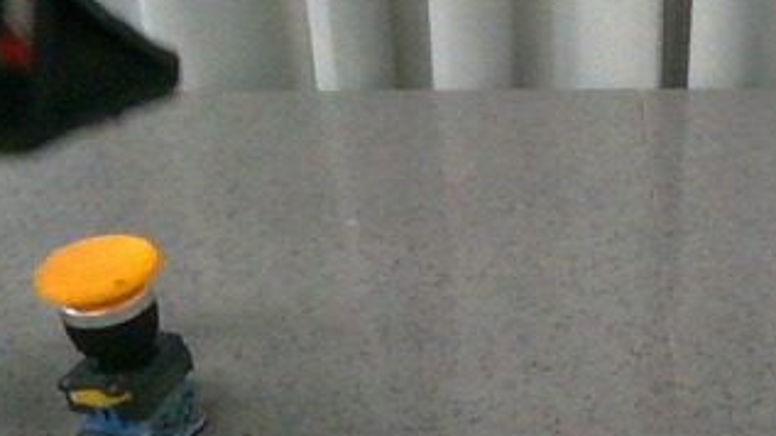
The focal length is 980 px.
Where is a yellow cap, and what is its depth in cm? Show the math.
Pixel: (99, 270)
Edge pixels: (35, 273), (152, 273)
Size in the image = 152 - 35 = 117 px
Physical size ≈ 3.8 cm
Distance from the camera = focal length · physical size / size in the image = 980 · 3.8 / 117 = 31.8 cm
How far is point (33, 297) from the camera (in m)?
0.44
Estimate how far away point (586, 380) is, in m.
0.38
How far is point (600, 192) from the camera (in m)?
0.53
